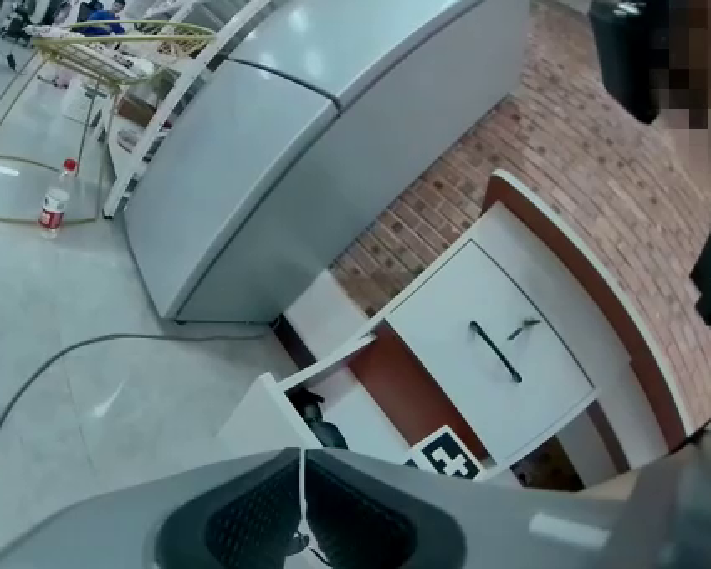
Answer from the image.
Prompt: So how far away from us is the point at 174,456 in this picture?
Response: The camera is 33.5 cm from the point at 174,456.

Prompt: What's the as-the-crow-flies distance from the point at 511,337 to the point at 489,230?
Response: I'd say 16.6 cm.

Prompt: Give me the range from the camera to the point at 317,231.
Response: It's about 77.5 cm away.

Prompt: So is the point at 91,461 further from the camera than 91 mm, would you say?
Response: Yes

